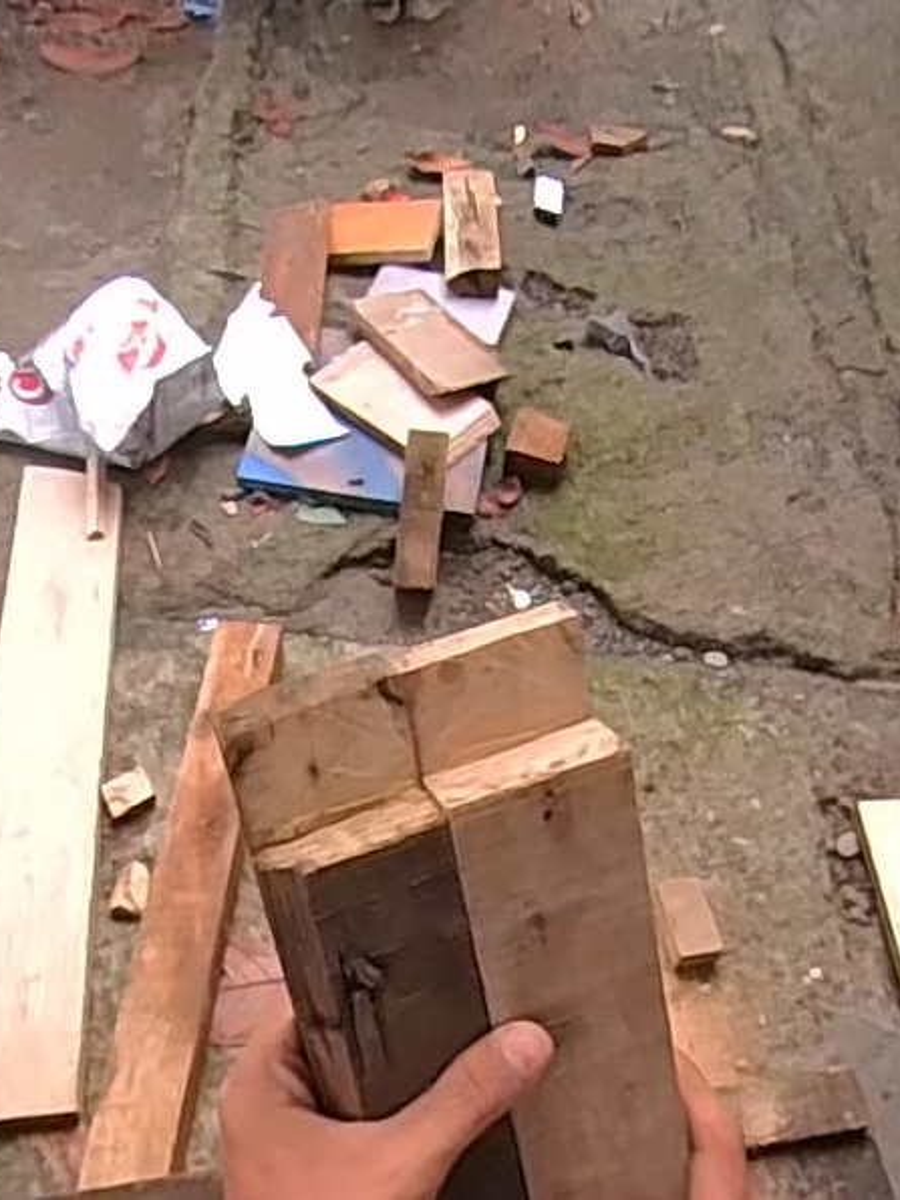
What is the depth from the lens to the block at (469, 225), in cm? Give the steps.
Edge pixels: (469, 167), (474, 297)
Real span across the view ≈ 16.4 cm
Span in pixels = √((474 - 469)² + (297 - 167)²) = 130 px
Focal length ≈ 1150 px
Depth = focal length · real span / span in pixels = 1150 · 16.4 / 130 = 145.1 cm
